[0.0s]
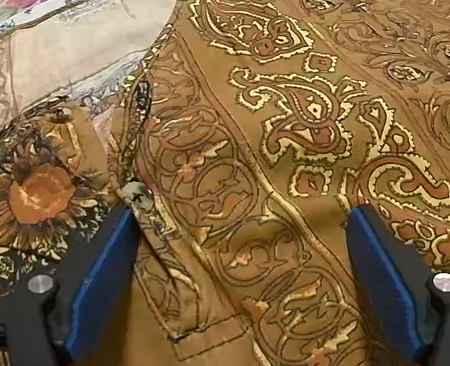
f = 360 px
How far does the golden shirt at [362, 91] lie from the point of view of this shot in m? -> 0.145 metres
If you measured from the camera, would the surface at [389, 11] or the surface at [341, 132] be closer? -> the surface at [341, 132]
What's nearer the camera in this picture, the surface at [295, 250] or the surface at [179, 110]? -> the surface at [295, 250]
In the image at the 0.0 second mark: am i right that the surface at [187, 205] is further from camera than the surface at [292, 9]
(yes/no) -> no
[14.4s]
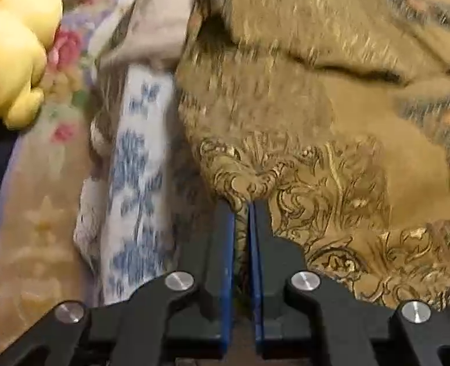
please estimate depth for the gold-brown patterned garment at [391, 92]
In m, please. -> 0.267 metres
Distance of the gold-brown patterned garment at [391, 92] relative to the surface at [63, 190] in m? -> 0.450 metres
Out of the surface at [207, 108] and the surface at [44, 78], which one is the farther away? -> the surface at [44, 78]
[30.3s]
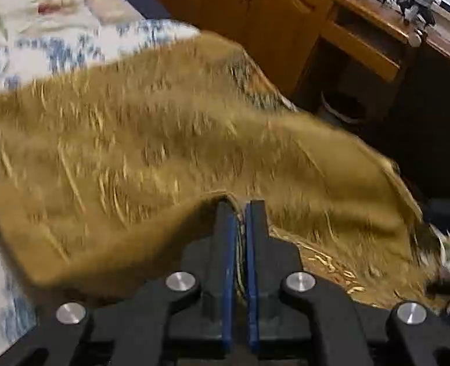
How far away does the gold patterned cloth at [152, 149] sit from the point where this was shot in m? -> 0.277 metres
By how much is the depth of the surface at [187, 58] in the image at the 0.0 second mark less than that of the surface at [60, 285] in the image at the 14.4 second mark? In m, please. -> 0.253 metres
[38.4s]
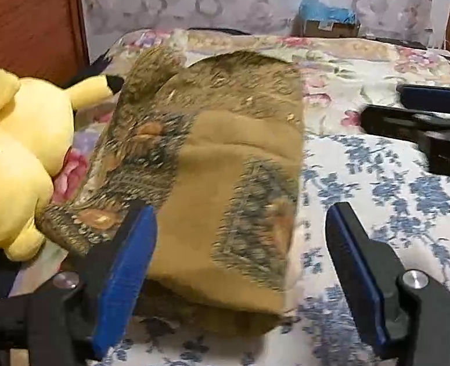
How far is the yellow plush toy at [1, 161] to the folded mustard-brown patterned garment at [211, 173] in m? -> 0.422 metres
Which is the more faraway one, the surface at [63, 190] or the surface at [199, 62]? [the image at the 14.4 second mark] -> the surface at [63, 190]
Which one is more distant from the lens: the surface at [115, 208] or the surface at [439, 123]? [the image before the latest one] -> the surface at [439, 123]
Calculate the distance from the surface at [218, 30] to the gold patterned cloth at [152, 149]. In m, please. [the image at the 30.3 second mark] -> 1.471 metres
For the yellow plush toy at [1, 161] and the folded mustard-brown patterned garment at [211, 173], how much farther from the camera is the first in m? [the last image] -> 0.230 metres
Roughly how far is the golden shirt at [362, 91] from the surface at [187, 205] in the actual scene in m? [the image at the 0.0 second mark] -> 0.090 metres
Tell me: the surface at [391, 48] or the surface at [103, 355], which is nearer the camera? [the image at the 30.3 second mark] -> the surface at [103, 355]
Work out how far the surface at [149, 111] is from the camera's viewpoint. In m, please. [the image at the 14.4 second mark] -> 0.254 metres
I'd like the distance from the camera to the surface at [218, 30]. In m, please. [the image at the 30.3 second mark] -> 1.574 metres
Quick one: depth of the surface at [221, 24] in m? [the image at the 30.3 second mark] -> 1.546 metres
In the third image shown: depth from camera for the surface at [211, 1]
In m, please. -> 1.535 metres
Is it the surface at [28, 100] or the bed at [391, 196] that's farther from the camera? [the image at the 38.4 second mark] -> the surface at [28, 100]
